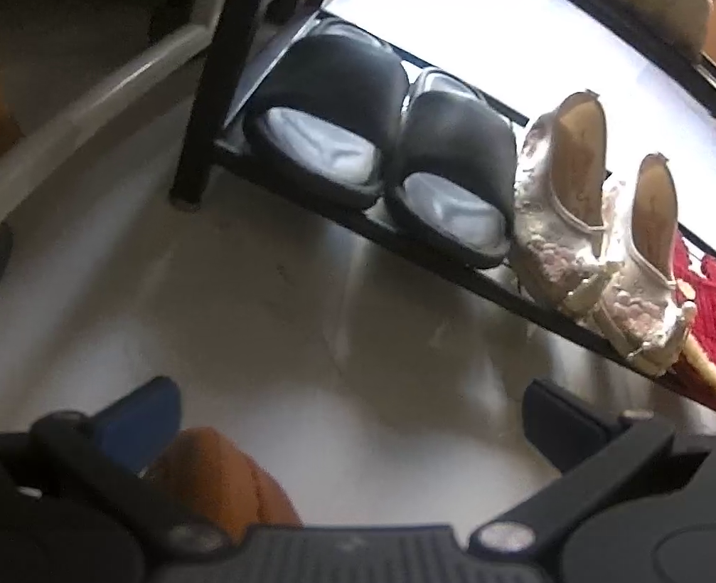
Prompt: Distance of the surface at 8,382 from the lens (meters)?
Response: It's roughly 0.263 meters from the lens.

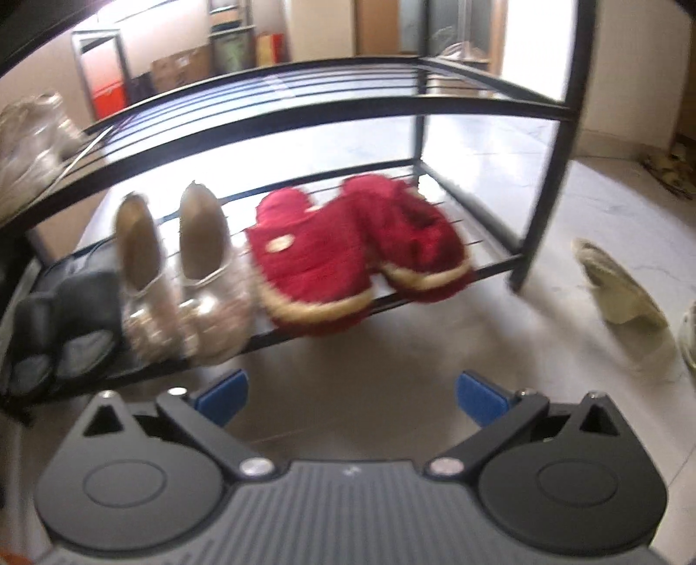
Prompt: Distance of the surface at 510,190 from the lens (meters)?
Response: It's roughly 0.621 meters from the lens.

